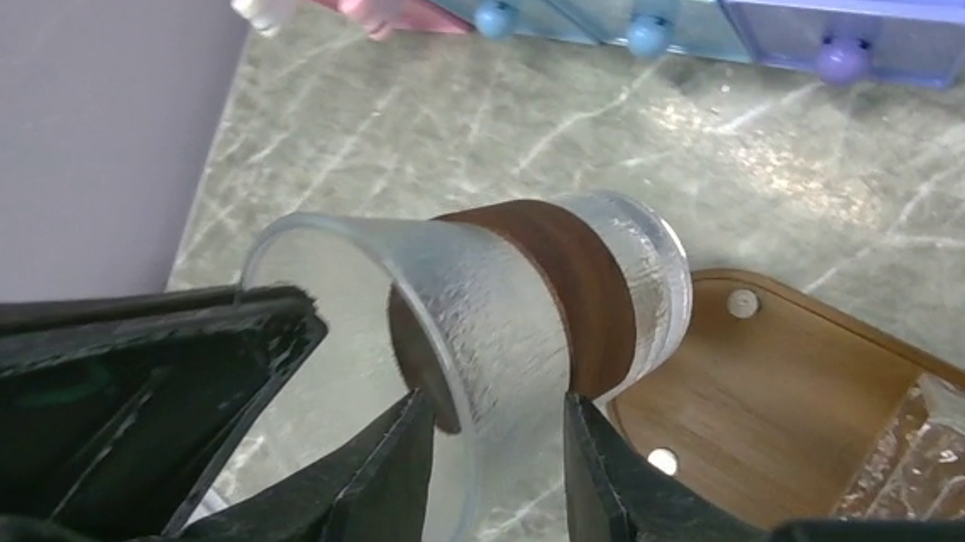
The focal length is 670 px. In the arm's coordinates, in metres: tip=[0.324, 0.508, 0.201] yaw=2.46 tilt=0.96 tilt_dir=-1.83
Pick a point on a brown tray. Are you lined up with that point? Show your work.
Brown tray: pixel (774, 402)
Going straight down, the gripper lands at: (494, 405)
Offset right in the picture ≈ 0.033 m
Offset up in the picture ≈ -0.016 m
Picture right, in the arm's axes = (cos(yaw), sin(yaw)) = (cos(2.46), sin(2.46)) = (-0.777, 0.630)
Picture up, in the arm's axes = (-sin(yaw), cos(yaw)) = (-0.630, -0.777)
Move = offset right × picture right + offset up × picture up = 0.033 × (-0.777, 0.630) + (-0.016) × (-0.630, -0.777) = (-0.016, 0.033) m
Goal = tip + move = (0.324, 0.508) + (-0.016, 0.033) = (0.308, 0.541) m
Length of the move = √((-0.016)² + 0.033²) = 0.037 m
Lined up (within 0.02 m)? 0.037 ≥ 0.02, so no
